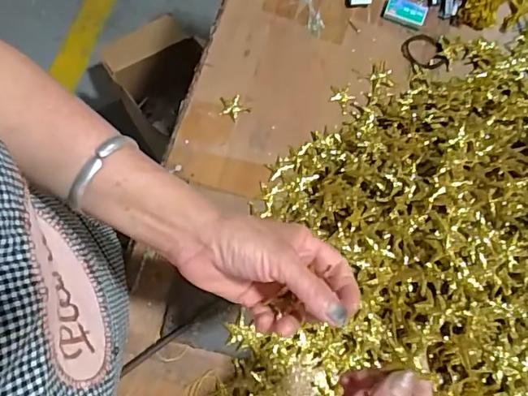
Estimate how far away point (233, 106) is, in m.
0.602
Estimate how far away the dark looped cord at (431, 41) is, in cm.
63.7
